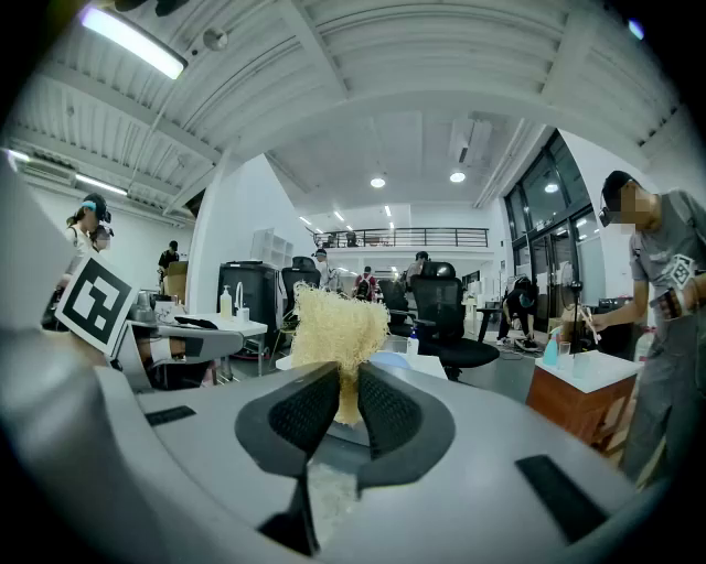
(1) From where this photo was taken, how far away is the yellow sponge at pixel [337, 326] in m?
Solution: 0.10
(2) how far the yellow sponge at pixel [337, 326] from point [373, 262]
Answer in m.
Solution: 6.46
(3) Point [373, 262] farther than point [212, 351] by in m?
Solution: 6.33
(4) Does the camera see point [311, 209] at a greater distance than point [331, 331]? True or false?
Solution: true
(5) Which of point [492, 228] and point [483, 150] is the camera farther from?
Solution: point [492, 228]
